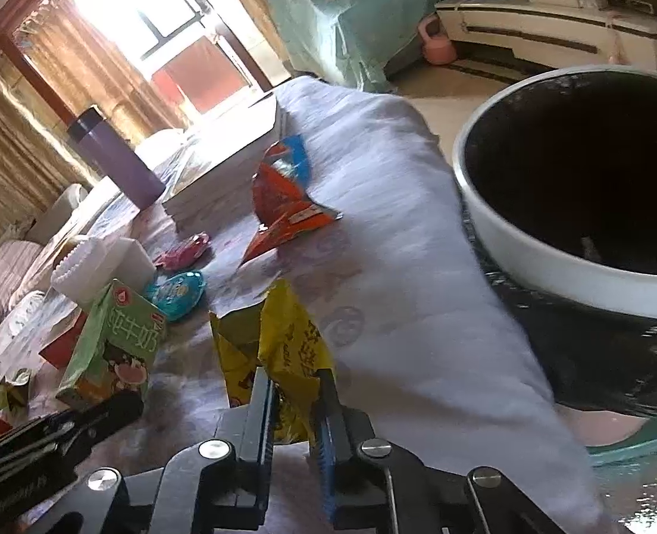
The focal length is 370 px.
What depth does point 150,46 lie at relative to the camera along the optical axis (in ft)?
8.84

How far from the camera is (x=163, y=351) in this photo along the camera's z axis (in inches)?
8.89

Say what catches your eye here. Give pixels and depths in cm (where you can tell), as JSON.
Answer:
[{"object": "white-rimmed bin", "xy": [579, 279], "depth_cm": 10.4}, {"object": "crumpled yellow wrapper", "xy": [281, 345]}, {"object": "blue wrapper", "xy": [177, 294], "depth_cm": 24.0}]

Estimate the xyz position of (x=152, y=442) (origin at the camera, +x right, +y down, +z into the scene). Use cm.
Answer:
(-10.0, 10.2, 17.7)

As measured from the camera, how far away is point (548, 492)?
8.7cm

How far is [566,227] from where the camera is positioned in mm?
239

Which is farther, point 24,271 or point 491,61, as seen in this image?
point 24,271

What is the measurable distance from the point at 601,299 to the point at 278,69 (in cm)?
257.8

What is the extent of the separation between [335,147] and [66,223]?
228.6 centimetres

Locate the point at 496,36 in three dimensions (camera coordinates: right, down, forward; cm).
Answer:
(66.1, -87.6, 109.5)

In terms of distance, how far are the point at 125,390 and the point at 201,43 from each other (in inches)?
140.37

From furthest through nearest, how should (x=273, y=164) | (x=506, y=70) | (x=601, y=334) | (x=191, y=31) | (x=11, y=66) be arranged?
1. (x=191, y=31)
2. (x=11, y=66)
3. (x=506, y=70)
4. (x=273, y=164)
5. (x=601, y=334)

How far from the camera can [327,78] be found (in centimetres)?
193.5

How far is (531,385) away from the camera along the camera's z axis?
0.387 ft

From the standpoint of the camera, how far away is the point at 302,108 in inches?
16.71

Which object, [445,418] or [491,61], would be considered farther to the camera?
[491,61]

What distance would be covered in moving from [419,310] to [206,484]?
109mm

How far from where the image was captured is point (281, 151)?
0.21m
